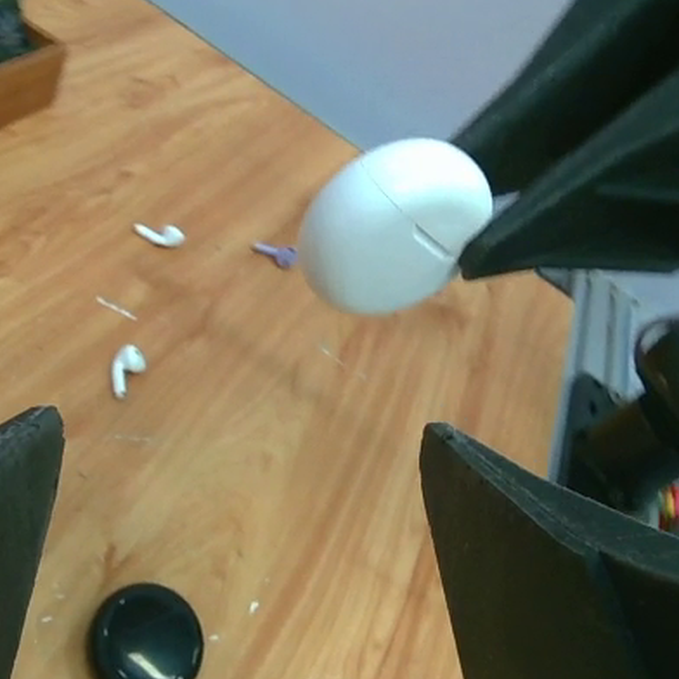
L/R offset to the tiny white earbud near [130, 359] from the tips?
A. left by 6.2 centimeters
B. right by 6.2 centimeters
A
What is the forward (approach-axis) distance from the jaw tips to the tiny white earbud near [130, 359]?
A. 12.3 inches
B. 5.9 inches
B
